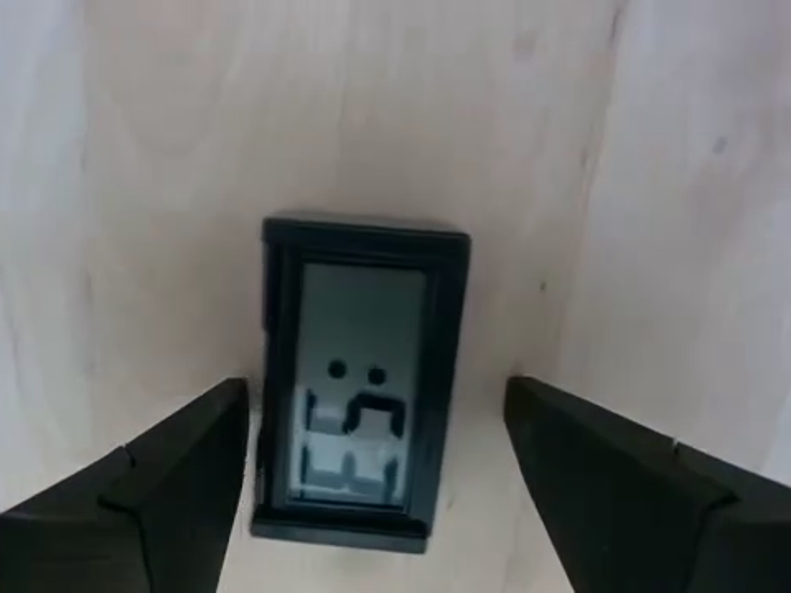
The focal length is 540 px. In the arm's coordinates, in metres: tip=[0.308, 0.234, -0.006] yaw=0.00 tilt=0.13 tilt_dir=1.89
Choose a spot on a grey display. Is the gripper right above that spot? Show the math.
Grey display: at (361, 382)
Going straight down, the gripper lands at: (375, 395)
Offset right in the picture ≈ -0.003 m
Offset up in the picture ≈ 0.007 m
Picture right, in the arm's axes = (cos(yaw), sin(yaw)) = (cos(0.00), sin(0.00)) = (1.000, 0.000)
Picture up, in the arm's axes = (-sin(yaw), cos(yaw)) = (0.000, 1.000)
Move = offset right · picture right + offset up · picture up = -0.003 · (1.000, 0.000) + 0.007 · (0.000, 1.000) = (-0.003, 0.007) m
New position = tip + move = (0.308, 0.234) + (-0.003, 0.007) = (0.305, 0.241) m
Length of the move = √((-0.003)² + 0.007²) = 0.008 m
Lined up (within 0.02 m)? 0.008 < 0.02, so yes
